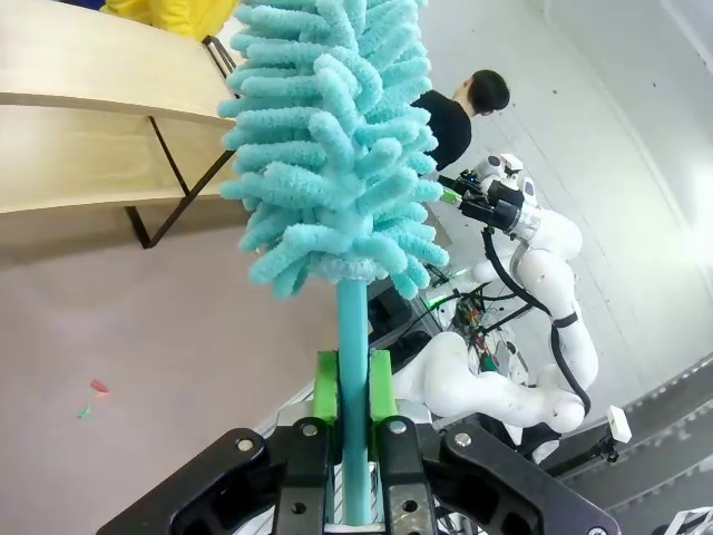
The camera sees the spot at (x=358, y=81) at a depth of 11 centimeters.
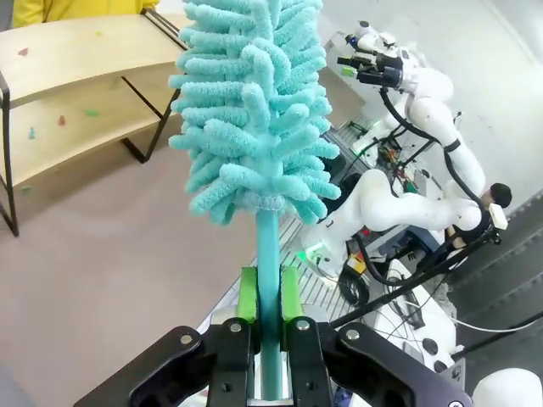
The camera sees the fluffy teal duster located at (x=255, y=111) at a depth of 11 centimeters.
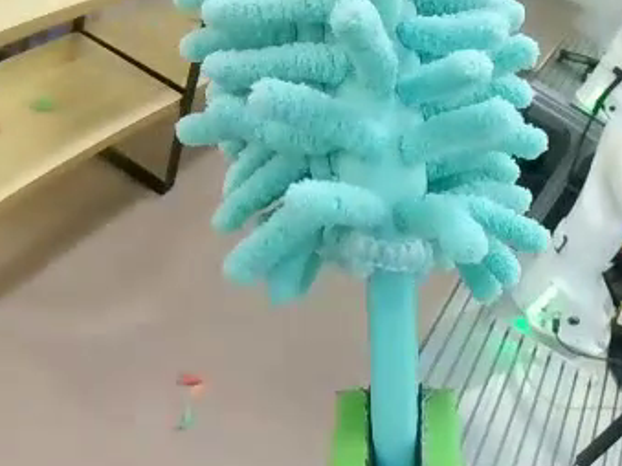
The camera sees the spot at (x=153, y=46) at a depth of 87 centimeters.
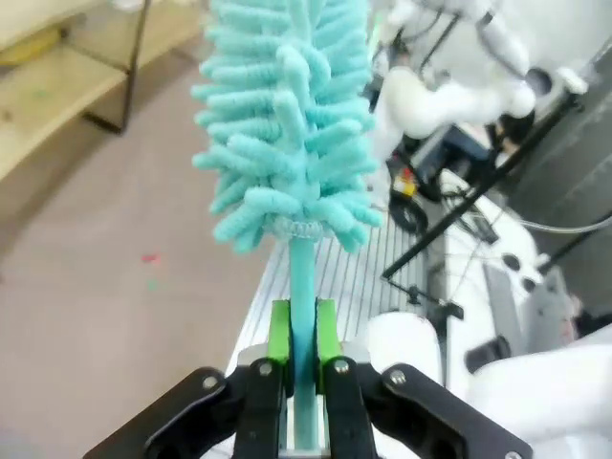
The camera sees the teal fluffy duster located at (x=288, y=115) at a depth of 11 centimeters.
